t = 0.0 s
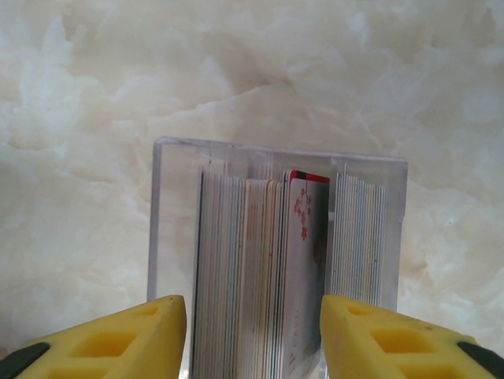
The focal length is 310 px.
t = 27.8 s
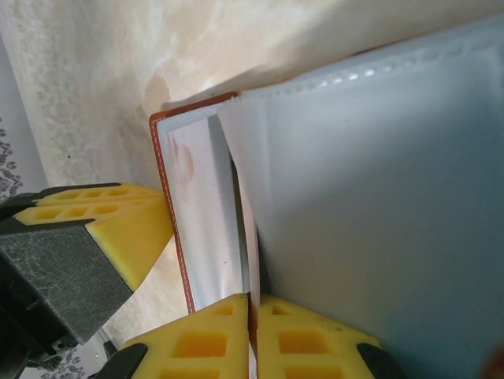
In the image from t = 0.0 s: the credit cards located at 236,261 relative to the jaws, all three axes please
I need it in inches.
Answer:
Left 0.2 inches, up 0.5 inches and forward 0.3 inches.
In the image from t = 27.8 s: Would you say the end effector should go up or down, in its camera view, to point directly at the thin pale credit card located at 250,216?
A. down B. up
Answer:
B
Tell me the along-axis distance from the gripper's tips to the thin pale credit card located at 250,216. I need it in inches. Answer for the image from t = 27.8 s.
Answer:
0.5 inches.
